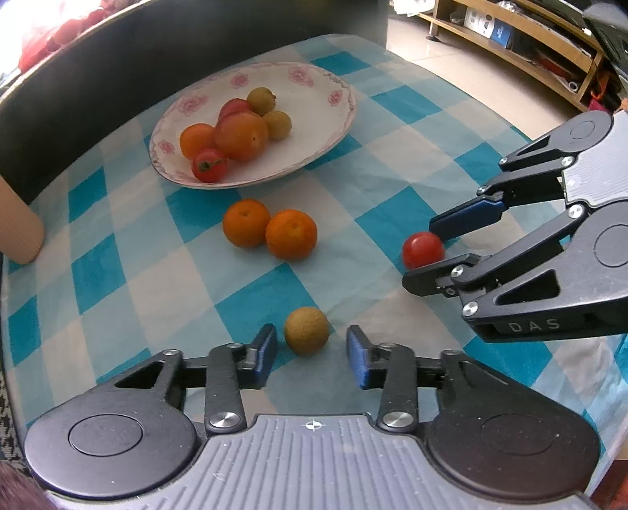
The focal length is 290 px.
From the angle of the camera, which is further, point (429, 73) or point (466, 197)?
point (429, 73)

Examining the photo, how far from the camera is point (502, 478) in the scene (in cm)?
3.5

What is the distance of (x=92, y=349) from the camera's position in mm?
167

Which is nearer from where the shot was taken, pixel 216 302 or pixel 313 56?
pixel 216 302

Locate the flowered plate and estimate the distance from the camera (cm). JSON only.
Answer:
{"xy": [330, 118], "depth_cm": 24.0}

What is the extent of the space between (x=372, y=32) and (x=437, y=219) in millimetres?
400

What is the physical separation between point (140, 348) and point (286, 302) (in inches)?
4.23

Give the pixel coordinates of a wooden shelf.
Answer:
(511, 39)

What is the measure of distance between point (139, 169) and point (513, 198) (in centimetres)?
31.5

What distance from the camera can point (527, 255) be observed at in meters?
0.095

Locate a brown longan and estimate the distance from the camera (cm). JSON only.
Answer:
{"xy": [306, 332], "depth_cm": 14.4}

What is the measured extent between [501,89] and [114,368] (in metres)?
1.294

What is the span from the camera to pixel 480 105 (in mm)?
270

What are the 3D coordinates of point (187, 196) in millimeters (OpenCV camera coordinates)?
(-106, -50, 228)

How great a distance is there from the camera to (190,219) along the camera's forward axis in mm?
217

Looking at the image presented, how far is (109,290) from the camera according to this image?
0.190m

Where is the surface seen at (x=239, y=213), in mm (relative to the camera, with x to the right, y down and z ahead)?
(-48, -27, 184)

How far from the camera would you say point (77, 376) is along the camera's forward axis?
6.11 inches

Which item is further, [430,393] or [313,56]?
[313,56]

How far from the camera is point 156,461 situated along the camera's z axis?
0.044 metres

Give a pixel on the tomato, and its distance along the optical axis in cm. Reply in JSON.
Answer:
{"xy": [422, 249], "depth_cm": 16.9}
